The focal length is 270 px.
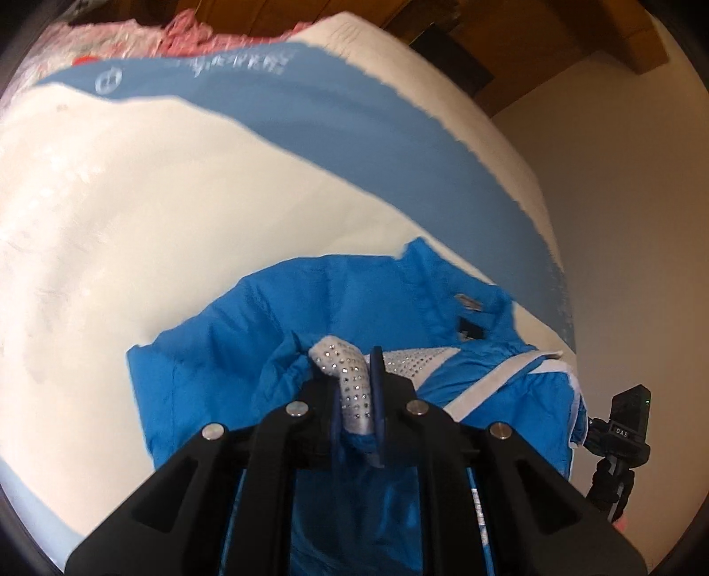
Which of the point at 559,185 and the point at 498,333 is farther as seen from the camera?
the point at 559,185

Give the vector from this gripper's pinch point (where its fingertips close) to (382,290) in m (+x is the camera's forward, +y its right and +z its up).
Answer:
(0.058, 0.017, 0.037)

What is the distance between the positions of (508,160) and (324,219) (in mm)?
747

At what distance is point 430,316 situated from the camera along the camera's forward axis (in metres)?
0.213

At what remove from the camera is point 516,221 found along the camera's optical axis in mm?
475

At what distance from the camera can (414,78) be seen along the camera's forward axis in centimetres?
45.3

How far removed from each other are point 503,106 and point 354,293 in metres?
2.885

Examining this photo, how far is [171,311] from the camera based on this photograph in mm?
121

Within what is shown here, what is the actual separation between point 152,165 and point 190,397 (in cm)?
15.0

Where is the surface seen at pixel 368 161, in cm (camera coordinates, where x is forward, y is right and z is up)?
(24.6, 1.0, 13.1)

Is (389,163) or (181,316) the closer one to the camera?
(181,316)

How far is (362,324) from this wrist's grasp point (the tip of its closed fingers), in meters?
0.043

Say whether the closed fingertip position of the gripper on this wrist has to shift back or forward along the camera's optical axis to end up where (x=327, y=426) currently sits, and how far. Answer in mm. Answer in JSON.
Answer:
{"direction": "back", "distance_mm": 58}

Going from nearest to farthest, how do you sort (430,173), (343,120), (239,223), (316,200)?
(239,223) → (316,200) → (343,120) → (430,173)

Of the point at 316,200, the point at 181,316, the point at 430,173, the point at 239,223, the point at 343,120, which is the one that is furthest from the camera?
the point at 430,173

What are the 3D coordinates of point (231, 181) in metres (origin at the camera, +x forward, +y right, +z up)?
(0.160, -0.087, 0.077)

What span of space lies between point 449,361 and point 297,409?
0.097 m

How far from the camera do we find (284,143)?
0.636ft

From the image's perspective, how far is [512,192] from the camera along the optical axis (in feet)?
1.761

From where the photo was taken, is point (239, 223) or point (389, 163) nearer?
point (239, 223)

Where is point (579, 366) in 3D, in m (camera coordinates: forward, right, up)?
(0.595, 0.674, -0.223)

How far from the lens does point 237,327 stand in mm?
125

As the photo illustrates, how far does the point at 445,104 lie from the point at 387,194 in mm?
448

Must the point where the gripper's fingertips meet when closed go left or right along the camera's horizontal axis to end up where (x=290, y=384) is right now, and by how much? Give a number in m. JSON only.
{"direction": "left", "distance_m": 0.029}

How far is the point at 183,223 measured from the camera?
13.6 centimetres

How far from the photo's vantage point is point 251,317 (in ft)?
0.430

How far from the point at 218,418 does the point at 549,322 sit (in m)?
0.571
